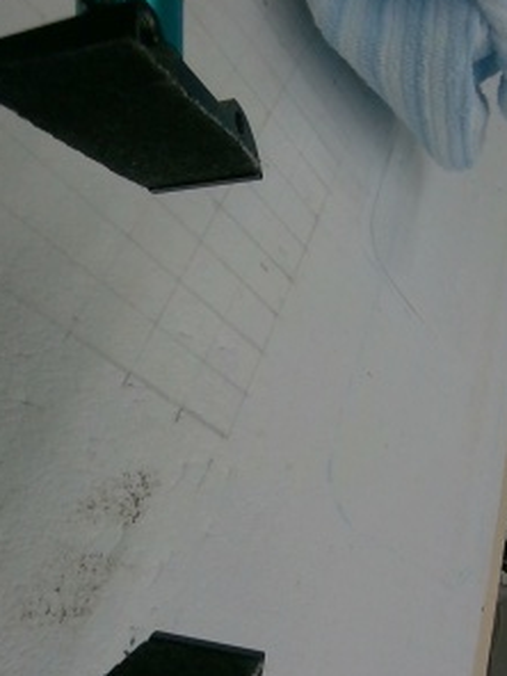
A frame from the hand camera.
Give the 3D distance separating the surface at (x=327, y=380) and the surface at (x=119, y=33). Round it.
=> Approx. 19 cm.
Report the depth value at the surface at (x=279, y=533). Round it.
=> Approx. 20 cm.
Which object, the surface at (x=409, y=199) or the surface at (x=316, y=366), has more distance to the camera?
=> The surface at (x=409, y=199).
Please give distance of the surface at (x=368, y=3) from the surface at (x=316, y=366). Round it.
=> Approx. 16 cm.
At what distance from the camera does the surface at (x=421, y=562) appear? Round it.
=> Approx. 28 cm.
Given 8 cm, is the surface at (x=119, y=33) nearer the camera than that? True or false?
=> True.
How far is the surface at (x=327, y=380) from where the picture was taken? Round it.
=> Approx. 23 cm.
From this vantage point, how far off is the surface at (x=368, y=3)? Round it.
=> Approx. 22 cm.
